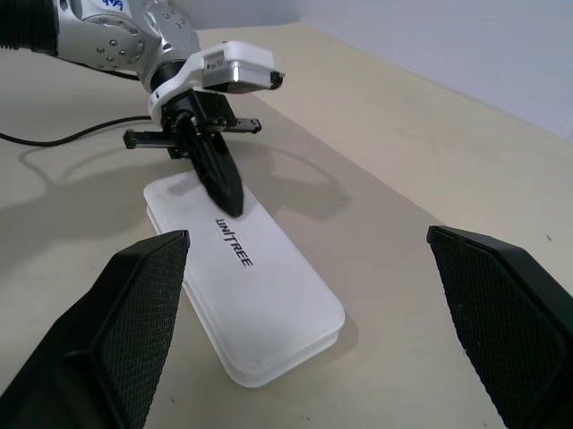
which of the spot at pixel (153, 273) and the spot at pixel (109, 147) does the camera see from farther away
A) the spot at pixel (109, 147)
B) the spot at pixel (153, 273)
A
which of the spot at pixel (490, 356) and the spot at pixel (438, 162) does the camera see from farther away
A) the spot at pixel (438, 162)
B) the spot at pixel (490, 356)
A
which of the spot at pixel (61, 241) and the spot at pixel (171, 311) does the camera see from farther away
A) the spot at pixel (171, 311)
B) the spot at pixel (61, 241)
B
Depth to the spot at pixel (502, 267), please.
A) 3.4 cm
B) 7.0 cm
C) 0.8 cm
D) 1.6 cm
B
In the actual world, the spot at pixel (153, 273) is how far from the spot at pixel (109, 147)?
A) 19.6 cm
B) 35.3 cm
B
